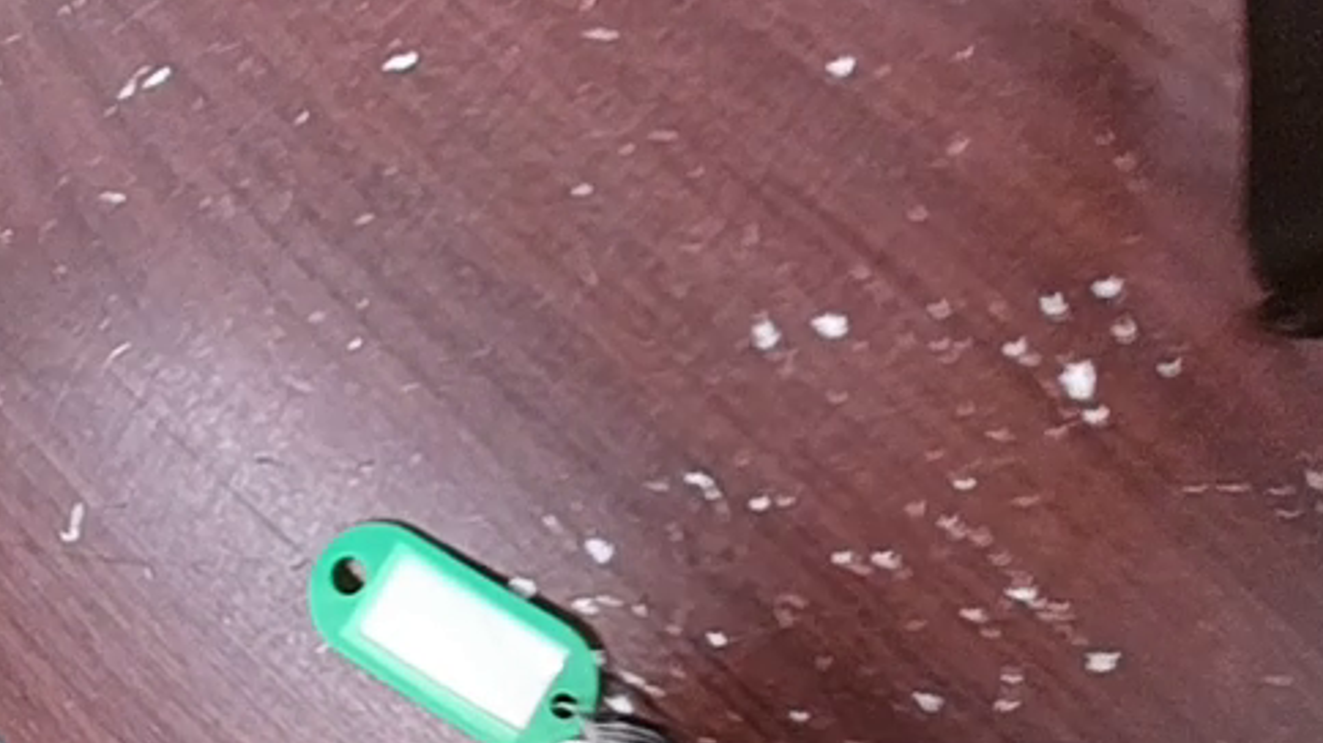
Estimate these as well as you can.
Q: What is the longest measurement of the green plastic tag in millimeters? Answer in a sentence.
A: I'd guess 48 mm.
